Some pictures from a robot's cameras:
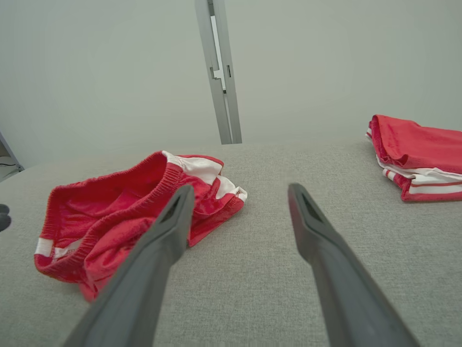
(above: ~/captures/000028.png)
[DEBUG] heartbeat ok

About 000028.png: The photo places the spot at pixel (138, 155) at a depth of 21.1 in.
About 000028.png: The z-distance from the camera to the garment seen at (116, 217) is 9.0 in.
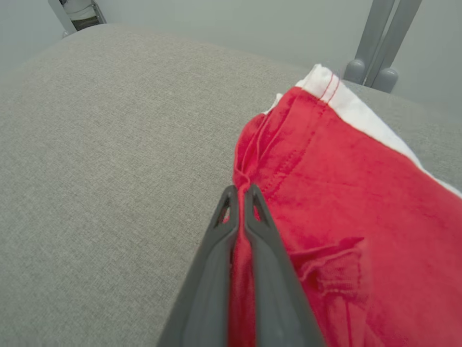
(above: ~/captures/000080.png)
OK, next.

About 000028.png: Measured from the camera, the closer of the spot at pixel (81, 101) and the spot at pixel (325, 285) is the spot at pixel (325, 285).
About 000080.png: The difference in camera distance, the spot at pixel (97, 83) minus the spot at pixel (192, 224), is 5.0 in.
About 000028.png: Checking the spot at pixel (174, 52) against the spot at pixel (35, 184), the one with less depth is the spot at pixel (35, 184).
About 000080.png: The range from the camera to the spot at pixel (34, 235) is 8.1 in.
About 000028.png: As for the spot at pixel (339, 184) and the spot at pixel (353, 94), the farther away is the spot at pixel (353, 94).
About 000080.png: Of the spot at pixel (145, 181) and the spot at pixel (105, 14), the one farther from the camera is the spot at pixel (105, 14).
